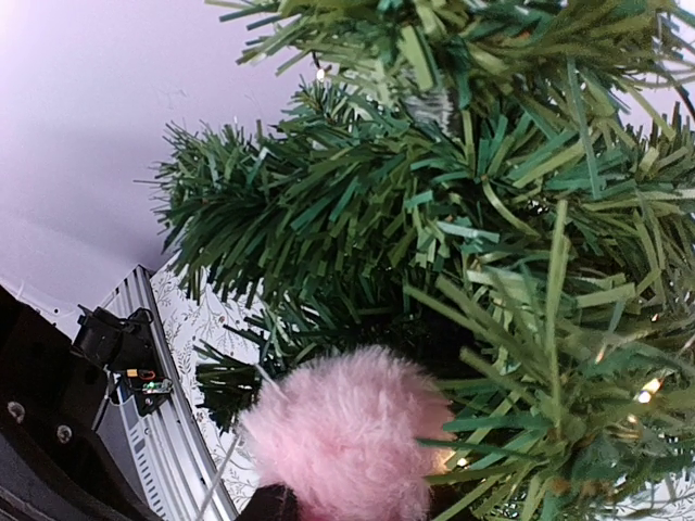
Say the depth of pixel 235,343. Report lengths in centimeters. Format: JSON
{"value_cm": 48.4}
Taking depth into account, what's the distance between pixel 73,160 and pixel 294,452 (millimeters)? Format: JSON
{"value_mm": 646}
